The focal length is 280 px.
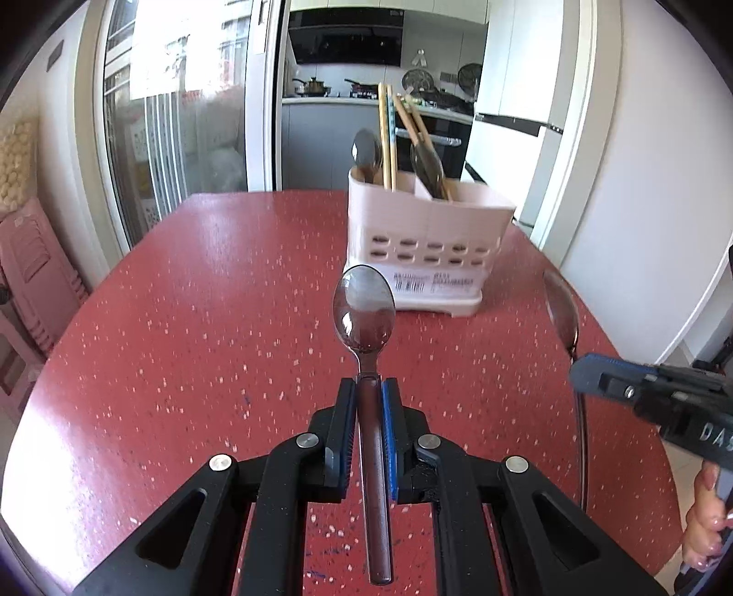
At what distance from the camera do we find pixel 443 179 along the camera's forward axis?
26.4cm

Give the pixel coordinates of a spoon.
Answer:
[365,317]

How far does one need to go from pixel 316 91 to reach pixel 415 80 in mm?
806

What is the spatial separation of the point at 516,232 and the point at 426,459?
0.578 metres

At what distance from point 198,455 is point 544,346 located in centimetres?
35.5

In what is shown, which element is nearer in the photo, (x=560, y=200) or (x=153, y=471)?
(x=153, y=471)

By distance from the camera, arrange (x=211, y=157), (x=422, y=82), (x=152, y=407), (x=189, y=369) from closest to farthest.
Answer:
(x=152, y=407) → (x=189, y=369) → (x=211, y=157) → (x=422, y=82)

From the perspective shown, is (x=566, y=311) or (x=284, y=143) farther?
(x=284, y=143)

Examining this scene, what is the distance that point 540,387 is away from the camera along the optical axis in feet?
0.781

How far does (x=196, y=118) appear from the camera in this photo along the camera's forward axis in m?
0.511

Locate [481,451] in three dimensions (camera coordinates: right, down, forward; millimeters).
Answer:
(87, 107, 190)

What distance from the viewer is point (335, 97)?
1.512m

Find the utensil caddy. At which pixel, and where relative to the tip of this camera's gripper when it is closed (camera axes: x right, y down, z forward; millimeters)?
(427, 244), offset (51, -96, 112)

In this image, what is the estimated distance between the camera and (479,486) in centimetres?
6.4

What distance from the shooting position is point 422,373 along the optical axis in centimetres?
24.3

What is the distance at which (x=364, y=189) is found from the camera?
0.685 feet

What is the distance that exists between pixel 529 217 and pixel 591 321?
0.413 meters

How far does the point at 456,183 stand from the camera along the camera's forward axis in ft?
0.889

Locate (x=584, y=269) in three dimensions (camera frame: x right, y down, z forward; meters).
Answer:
(0.508, -0.104, 0.523)
